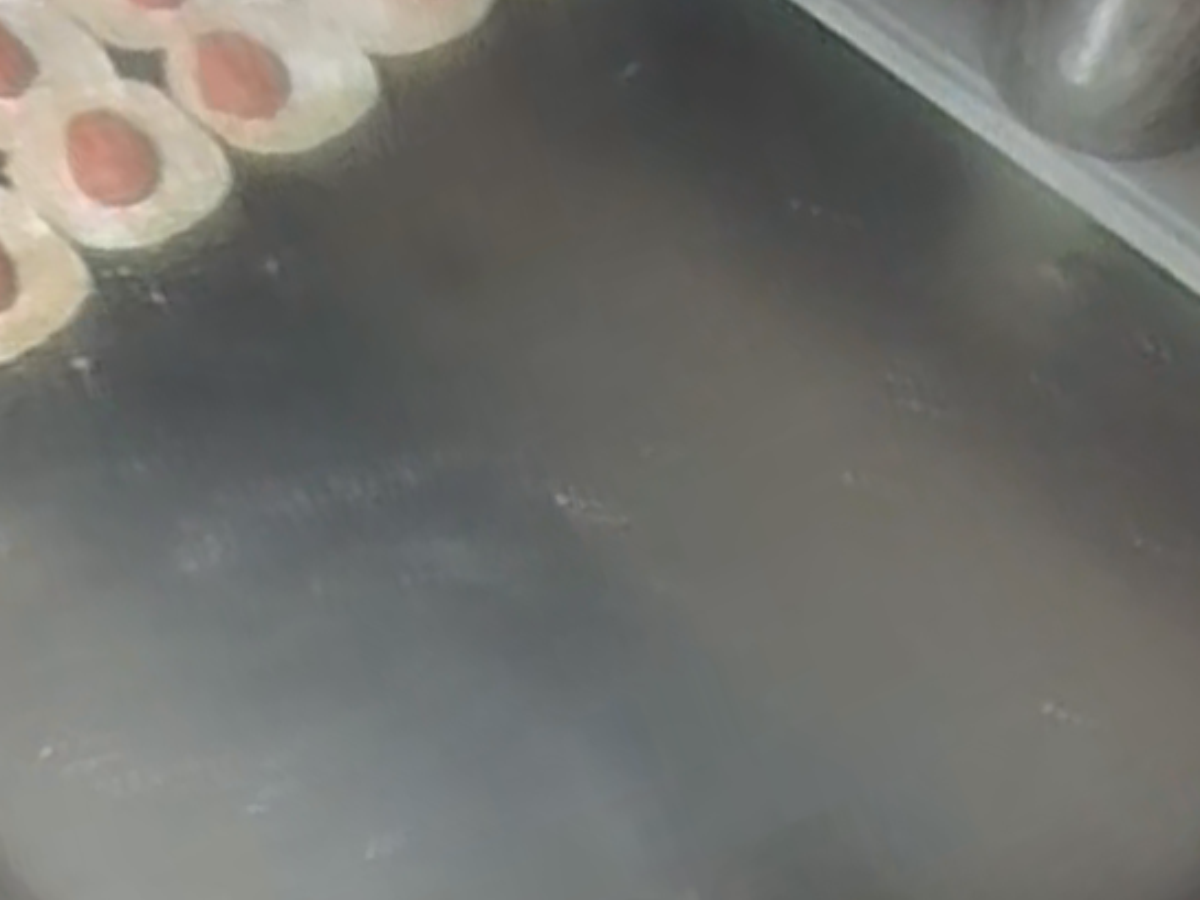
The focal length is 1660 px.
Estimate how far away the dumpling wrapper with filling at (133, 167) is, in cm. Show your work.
Endpoints: (52, 98), (190, 236)
Real size ≈ 7.9 cm
Size in pixels = √((190 − 52)² + (236 − 98)²) = 195 px
Depth = focal length × real size / size in pixels = 1660 × 7.9 / 195 = 67.3 cm
